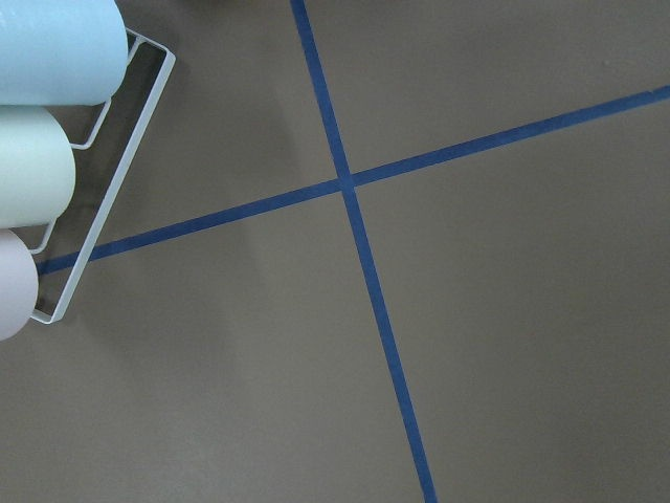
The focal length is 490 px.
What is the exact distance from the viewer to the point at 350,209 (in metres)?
0.377

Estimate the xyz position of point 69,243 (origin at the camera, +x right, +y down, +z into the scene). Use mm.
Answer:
(-211, -8, 385)

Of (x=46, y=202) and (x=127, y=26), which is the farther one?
(x=127, y=26)

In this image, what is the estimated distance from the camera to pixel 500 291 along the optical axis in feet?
1.245

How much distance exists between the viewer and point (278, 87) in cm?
37.1

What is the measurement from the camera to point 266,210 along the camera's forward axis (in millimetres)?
379

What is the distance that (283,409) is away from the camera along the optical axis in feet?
1.287

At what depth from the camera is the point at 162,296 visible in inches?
15.24

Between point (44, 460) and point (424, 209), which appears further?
point (44, 460)

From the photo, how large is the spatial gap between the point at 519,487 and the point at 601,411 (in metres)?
0.089

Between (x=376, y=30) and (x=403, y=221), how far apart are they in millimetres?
145

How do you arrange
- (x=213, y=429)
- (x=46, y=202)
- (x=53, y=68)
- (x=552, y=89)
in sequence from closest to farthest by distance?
1. (x=53, y=68)
2. (x=46, y=202)
3. (x=552, y=89)
4. (x=213, y=429)

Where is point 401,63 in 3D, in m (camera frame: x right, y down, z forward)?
(0.050, -0.144, 0.367)

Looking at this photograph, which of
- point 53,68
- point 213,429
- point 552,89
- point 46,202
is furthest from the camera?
point 213,429

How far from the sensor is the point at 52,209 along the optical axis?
28.8 centimetres

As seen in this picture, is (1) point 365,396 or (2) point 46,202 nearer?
(2) point 46,202

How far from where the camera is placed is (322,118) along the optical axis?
0.372 m

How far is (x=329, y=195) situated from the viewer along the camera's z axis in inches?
14.84

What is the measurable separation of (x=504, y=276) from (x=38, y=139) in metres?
0.326

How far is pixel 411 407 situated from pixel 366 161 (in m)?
0.197

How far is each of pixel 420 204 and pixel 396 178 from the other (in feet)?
0.090

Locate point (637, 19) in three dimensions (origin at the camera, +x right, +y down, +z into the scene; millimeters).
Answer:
(224, -174, 359)

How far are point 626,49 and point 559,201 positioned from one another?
0.399ft
